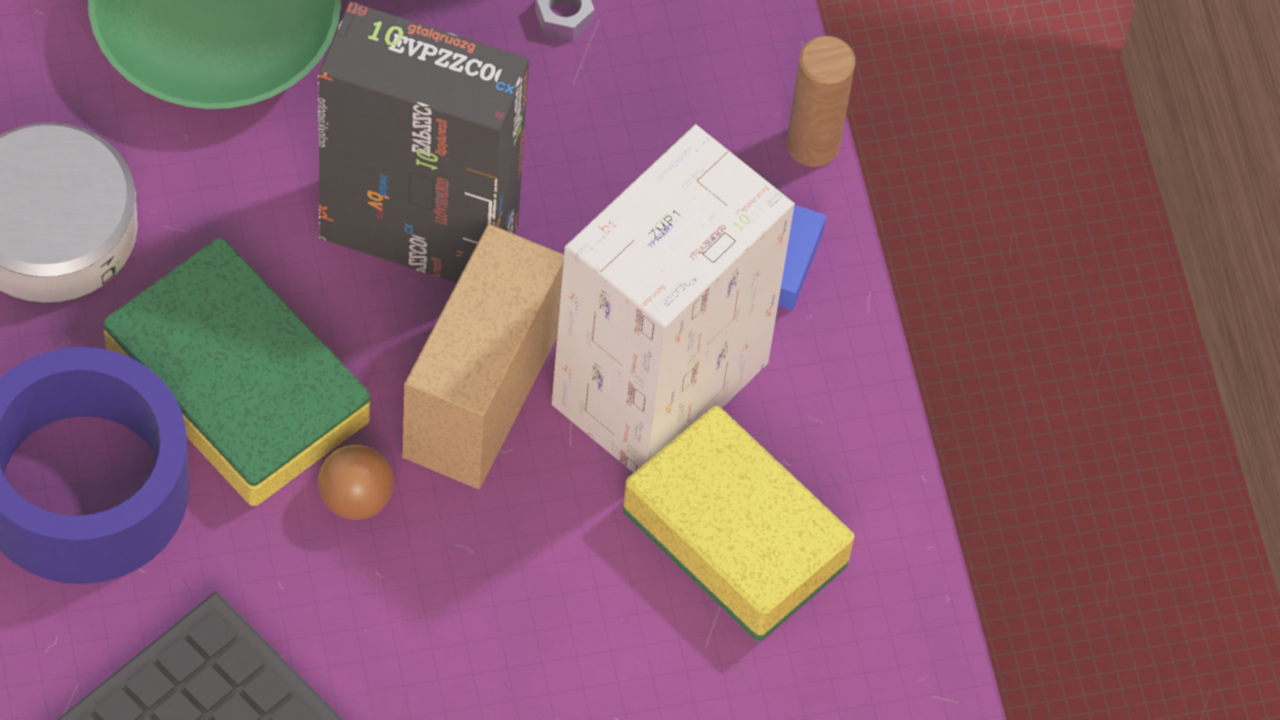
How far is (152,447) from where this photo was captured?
2.361m

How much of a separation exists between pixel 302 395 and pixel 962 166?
93.2 cm

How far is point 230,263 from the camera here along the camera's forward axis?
2382 millimetres

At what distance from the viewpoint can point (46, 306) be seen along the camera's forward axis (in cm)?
239.7

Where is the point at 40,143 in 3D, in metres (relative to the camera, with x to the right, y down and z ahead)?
(-0.289, -0.104, 2.399)

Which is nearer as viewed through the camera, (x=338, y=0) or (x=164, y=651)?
(x=164, y=651)

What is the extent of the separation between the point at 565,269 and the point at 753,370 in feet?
0.527

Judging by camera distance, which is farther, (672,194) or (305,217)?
(305,217)

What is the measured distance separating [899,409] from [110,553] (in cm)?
38.7

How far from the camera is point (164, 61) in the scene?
2.460 m

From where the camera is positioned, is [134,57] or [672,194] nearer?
[672,194]

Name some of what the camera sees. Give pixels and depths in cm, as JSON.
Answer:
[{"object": "cylinder", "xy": [820, 101], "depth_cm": 240.0}, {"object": "box", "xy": [670, 299], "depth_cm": 223.7}]

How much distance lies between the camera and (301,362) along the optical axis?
2.359 m

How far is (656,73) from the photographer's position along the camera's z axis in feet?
8.126

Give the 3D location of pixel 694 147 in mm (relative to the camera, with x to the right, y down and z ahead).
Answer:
(25, -97, 2275)

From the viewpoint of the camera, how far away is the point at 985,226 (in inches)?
125.05

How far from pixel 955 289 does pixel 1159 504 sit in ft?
0.633

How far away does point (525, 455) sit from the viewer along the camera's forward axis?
7.788 feet
